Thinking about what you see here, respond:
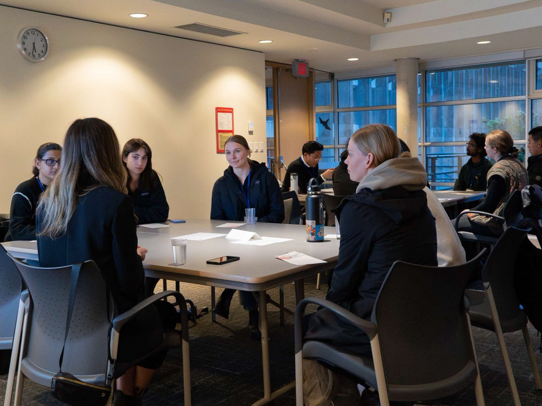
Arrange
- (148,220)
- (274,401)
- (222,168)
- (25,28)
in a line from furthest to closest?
(222,168) > (25,28) > (148,220) > (274,401)

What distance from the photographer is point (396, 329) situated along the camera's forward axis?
1849 millimetres

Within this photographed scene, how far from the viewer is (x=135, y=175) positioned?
4.28m

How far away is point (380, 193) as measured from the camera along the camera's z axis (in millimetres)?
2065

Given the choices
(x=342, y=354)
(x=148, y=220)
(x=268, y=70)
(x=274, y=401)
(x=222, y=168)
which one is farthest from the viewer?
(x=268, y=70)

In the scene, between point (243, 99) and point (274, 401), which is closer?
point (274, 401)

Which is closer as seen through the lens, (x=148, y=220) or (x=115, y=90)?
(x=148, y=220)

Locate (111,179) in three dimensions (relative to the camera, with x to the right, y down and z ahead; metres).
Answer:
(-0.64, -0.09, 2.20)

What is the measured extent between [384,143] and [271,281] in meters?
0.74

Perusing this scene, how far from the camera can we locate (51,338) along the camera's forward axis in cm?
209

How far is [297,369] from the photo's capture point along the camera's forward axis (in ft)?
7.09

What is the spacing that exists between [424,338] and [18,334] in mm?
1655

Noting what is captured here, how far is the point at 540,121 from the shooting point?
8703 mm

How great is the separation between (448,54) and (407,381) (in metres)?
8.14

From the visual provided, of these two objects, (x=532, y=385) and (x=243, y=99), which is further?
(x=243, y=99)

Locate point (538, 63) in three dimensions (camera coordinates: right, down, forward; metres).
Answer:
(4.17, -2.19, 8.63)

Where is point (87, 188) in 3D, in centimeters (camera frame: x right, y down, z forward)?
(-72, -6, 217)

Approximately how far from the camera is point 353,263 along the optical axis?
6.74 feet

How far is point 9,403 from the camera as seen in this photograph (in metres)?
2.38

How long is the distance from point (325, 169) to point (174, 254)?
8378 mm

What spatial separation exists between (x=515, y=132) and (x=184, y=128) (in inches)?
213

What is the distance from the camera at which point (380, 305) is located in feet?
5.95

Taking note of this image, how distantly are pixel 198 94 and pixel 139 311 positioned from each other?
5.47 m
